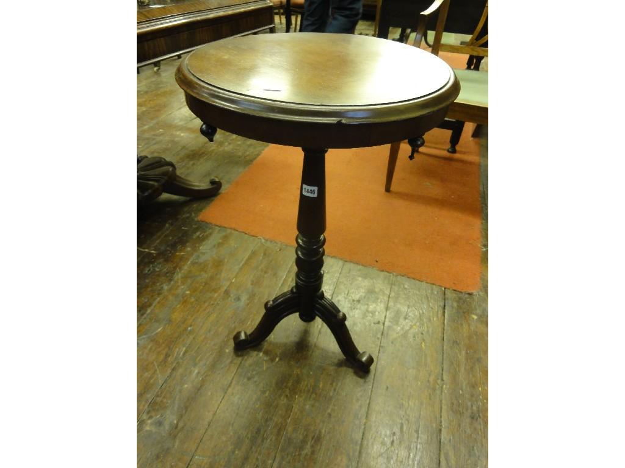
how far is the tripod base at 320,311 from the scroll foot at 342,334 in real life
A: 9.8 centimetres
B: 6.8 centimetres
B

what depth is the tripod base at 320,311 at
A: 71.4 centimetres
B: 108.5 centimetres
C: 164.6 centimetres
B

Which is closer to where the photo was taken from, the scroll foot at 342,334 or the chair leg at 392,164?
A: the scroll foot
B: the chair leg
A

